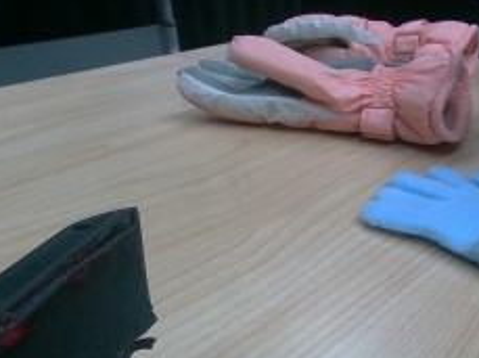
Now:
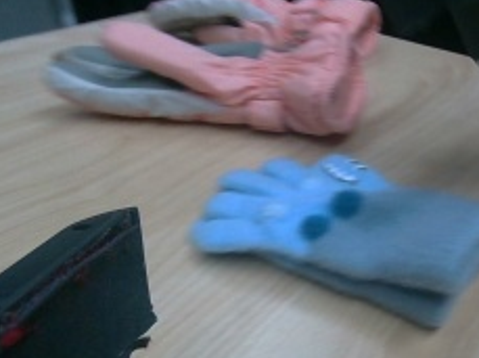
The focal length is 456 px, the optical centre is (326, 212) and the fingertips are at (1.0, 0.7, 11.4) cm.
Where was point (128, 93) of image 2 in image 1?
[250, 99]
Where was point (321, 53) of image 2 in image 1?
[432, 66]
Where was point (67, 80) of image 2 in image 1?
[197, 86]
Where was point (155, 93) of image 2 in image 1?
[275, 99]
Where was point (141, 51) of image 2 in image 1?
[265, 60]
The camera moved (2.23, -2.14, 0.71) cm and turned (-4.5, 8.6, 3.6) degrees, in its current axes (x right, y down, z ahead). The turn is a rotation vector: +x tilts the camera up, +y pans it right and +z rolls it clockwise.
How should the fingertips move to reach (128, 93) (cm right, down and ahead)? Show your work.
Match in image 1: (250, 99)
Lens distortion: small
With the camera's turn undone = (250, 99) rotated by (4.5, -8.6, -3.6) degrees = (166, 62)
Parallax in x = 166 - 128 = 38 px
Pixels from centre = 166 - 326 = -160 px
Depth = (focal length · move right - pixels from centre · move ahead) / parallax = (456 · 2.23 - (-160) · 0.71) / 38 = (1016.88 - (-113.6)) / 38 = 1130.48 / 38 = 29.7 cm
Right of the camera = (x - centre x) · depth / focal length = (128 - 326) · 29.7 / 456 = -12.9 cm
Down from the camera = (y - centre y) · depth / focal length = (93 - 212) · 29.7 / 456 = -7.8 cm
From the fingertips = (right, down, depth) - fingertips = (-12.9, -7.8, 29.7) - (1.0, 0.7, 11.4) = (-13.9, -8.5, 18.3) cm
Between the fingers? no
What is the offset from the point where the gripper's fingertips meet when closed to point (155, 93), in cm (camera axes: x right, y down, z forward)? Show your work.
Match in image 1: (275, 99)
Lens distortion: small
With the camera's turn undone = (275, 99) rotated by (4.5, -8.6, -3.6) degrees = (193, 62)
Parallax in x = 193 - 155 = 38 px
Pixels from centre = 193 - 326 = -133 px
Depth = (focal length · move right - pixels from centre · move ahead) / parallax = (456 · 2.23 - (-133) · 0.71) / 38 = (1016.88 - (-94.43)) / 38 = 1111.31 / 38 = 29.2 cm
Right of the camera = (x - centre x) · depth / focal length = (155 - 326) · 29.2 / 456 = -10.9 cm
Down from the camera = (y - centre y) · depth / focal length = (93 - 212) · 29.2 / 456 = -7.6 cm
From the fingertips = (right, down, depth) - fingertips = (-10.9, -7.6, 29.2) - (1.0, 0.7, 11.4) = (-11.9, -8.3, 17.8) cm
Between the fingers? no
